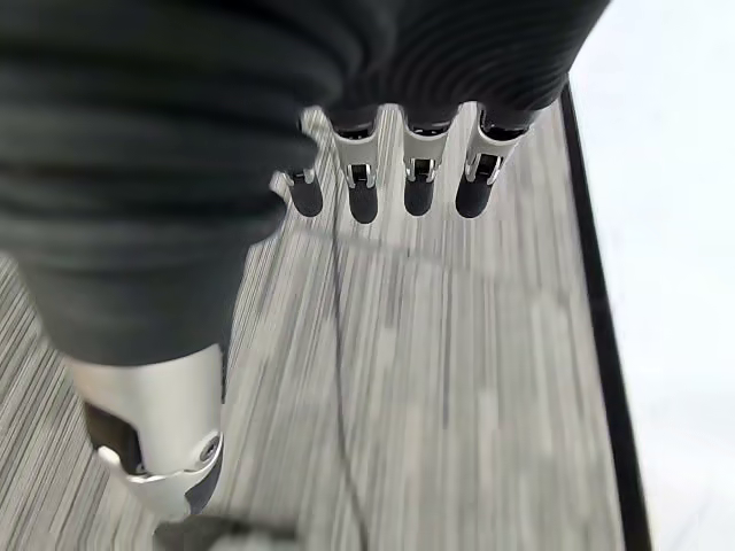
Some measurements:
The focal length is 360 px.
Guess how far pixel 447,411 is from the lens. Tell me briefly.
Close to 23.7 inches.

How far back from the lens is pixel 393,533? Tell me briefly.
The depth is 19.9 inches.

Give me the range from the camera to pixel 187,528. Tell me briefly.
Approximately 17.6 inches.

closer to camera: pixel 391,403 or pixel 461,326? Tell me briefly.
The nearer one is pixel 391,403.

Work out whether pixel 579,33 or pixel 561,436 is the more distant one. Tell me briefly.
Pixel 561,436 is further.

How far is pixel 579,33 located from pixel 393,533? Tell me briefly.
Roughly 22.9 inches in a straight line.

